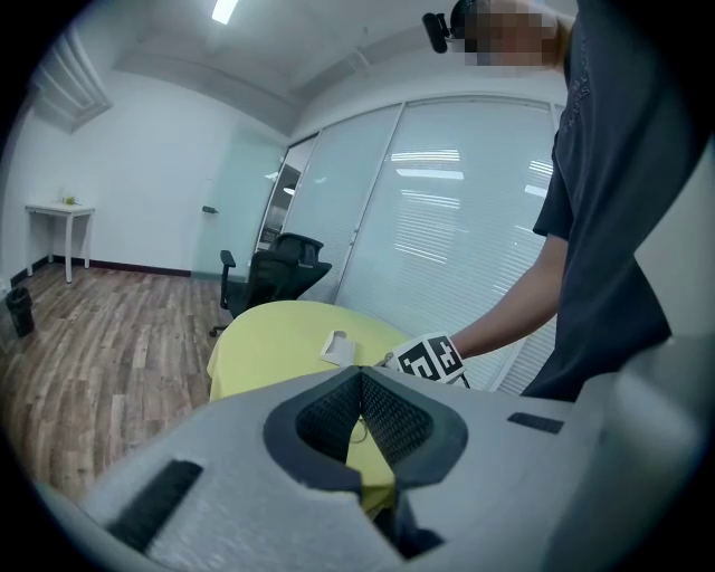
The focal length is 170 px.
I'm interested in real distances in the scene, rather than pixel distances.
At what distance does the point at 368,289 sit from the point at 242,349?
31.49 inches

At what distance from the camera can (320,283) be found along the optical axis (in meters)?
1.34

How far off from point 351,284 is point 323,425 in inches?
42.99

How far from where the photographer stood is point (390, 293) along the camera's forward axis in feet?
3.21

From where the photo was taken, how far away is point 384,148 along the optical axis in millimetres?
1062

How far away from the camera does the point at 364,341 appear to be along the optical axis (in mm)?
640

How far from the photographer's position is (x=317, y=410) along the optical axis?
64 millimetres

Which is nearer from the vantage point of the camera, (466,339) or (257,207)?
(466,339)

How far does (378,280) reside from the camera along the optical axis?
1.03 metres

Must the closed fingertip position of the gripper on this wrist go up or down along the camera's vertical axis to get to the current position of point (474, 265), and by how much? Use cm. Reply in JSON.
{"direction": "up", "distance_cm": 14.6}

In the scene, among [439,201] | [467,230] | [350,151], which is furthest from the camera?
[350,151]

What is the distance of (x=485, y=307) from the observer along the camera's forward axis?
674mm

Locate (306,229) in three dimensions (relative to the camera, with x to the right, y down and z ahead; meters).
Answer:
(-0.476, -0.527, 1.533)

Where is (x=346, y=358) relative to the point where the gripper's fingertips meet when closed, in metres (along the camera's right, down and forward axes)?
(-0.036, 0.163, 0.361)

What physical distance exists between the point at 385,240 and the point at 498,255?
0.62 m

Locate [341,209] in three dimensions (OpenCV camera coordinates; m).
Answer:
(-0.121, -0.597, 1.269)

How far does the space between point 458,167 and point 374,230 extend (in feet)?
2.11

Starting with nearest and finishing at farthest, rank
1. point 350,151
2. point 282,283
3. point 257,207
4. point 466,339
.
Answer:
point 466,339, point 282,283, point 350,151, point 257,207

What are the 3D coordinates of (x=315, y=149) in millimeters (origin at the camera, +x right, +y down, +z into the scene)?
(-481, -1598, 1641)

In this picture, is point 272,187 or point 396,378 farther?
point 272,187

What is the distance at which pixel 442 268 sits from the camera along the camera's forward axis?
2.650ft

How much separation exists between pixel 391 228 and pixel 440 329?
2.127 ft

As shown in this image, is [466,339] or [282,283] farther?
[282,283]

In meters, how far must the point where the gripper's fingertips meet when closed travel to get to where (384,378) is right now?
0.02

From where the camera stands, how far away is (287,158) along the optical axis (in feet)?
7.32

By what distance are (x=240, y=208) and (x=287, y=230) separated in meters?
1.10

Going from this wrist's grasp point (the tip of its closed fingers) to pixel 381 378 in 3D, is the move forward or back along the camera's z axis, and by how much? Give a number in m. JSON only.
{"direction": "back", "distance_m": 0.021}
